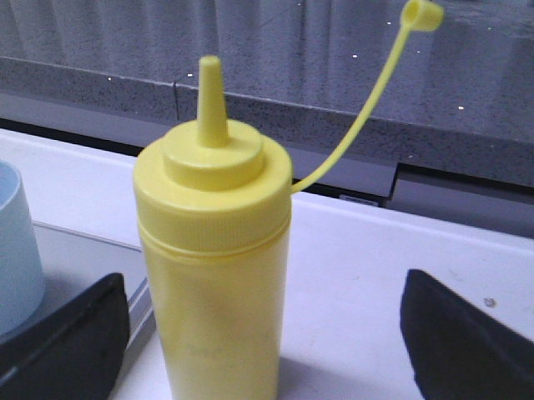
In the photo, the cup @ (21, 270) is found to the left of the gripper.
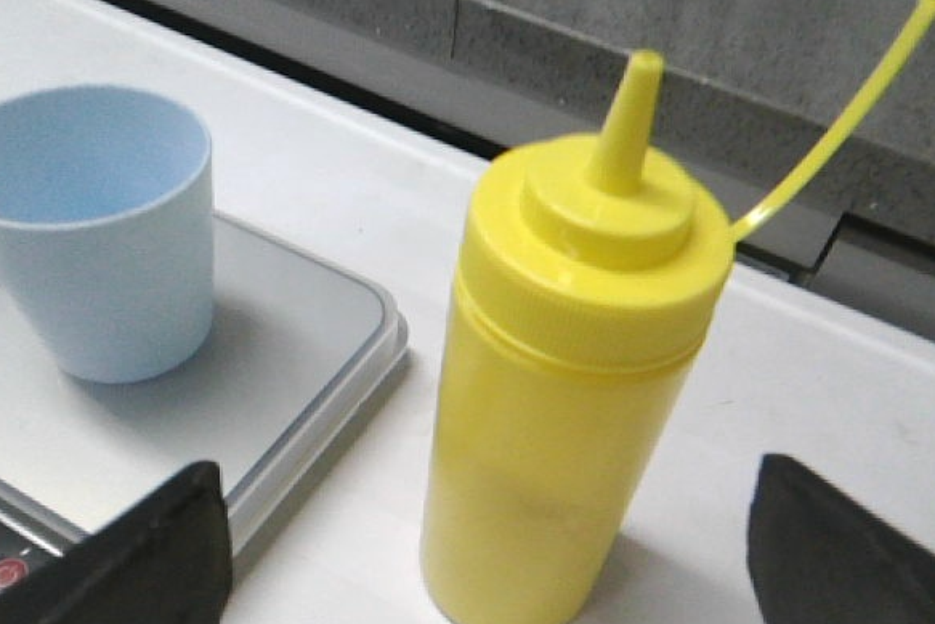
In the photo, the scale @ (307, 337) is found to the left of the gripper.
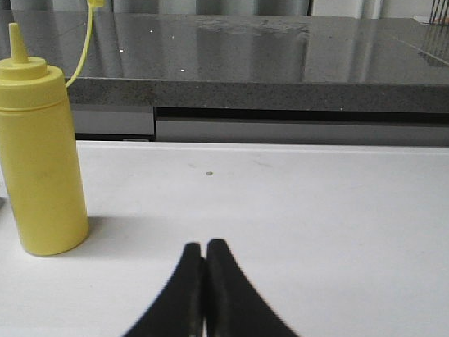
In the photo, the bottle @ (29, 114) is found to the left of the gripper.
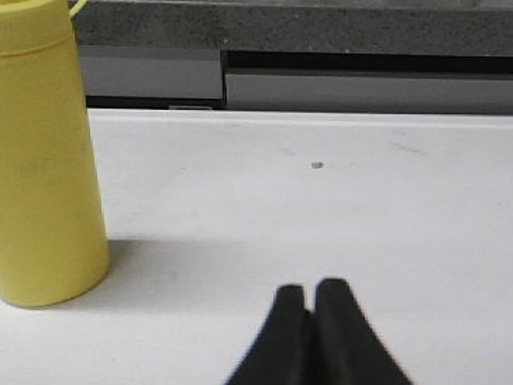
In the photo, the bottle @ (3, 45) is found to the left of the gripper.
